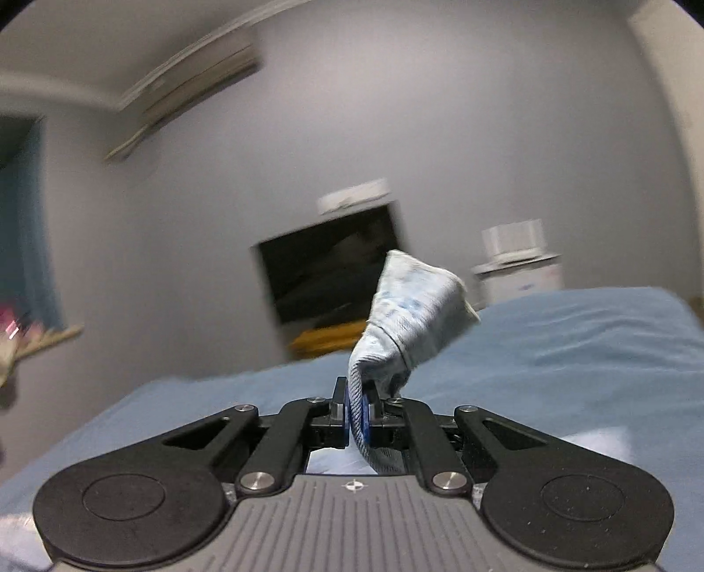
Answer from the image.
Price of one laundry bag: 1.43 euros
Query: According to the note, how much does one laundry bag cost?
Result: One laundry bag costs 1.43 euros.
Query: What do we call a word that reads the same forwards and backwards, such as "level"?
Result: A word that reads the same in both directions is called a palindrome.
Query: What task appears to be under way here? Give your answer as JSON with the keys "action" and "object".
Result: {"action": "picking up or holding", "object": "light-coloured piece of fabric"}
Query: Check whether the distance from the camera to the air conditioner at [185, 97] exceeds 90 centimeters.
Result: Yep
Query: Tell me how far it is between the air conditioner at [185, 97] and point [137, 152]. I need it in centimeters.
Result: About 61 centimeters
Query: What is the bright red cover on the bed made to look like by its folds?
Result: The cover on the bed is blue, not bright red, and it looks mostly smooth with soft creases.
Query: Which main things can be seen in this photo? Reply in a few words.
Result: Gripper, held fabric, bed, dark screen, wall unit, curtain
